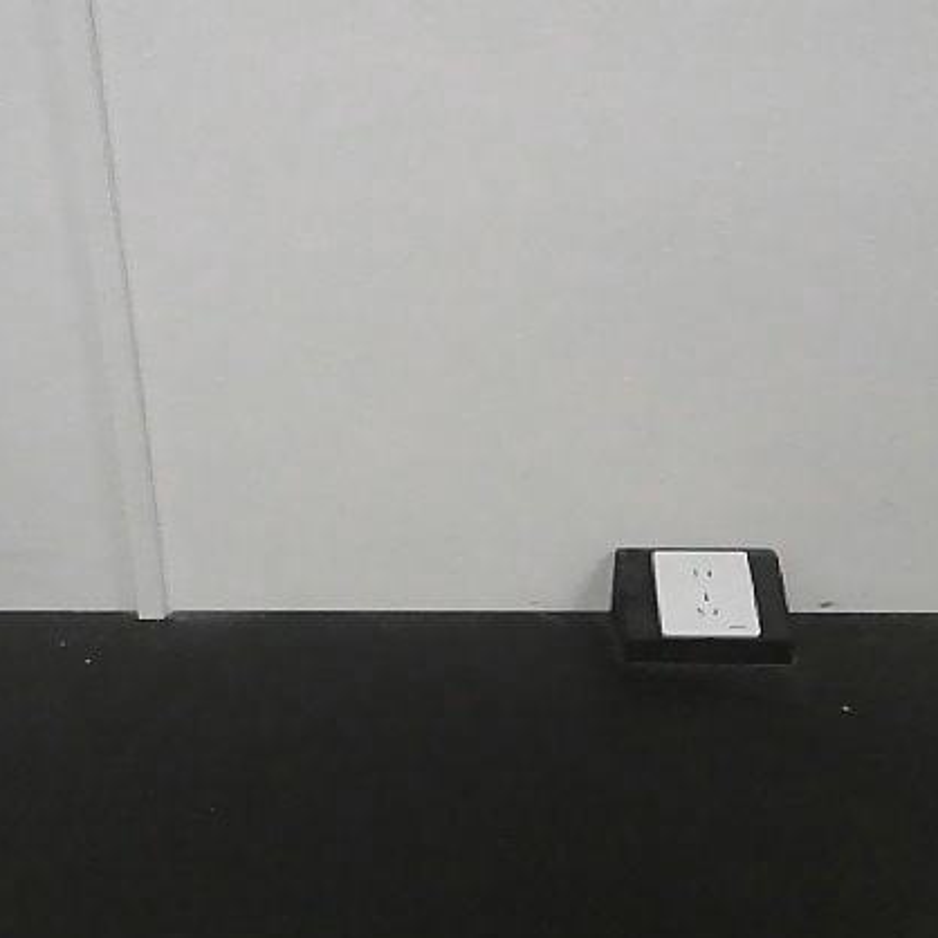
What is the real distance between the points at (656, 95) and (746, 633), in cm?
45.0
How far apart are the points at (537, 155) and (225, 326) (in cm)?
29.4
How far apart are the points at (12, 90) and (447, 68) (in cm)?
34.1
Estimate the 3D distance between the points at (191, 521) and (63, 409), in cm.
14.8
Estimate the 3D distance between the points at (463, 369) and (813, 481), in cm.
33.2
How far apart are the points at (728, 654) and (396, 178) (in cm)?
48.8
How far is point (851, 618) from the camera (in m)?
1.050
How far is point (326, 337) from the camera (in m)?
0.944
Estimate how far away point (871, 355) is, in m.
0.952
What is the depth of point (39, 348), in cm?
95.5
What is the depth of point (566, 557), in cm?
102.8
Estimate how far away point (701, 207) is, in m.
0.897
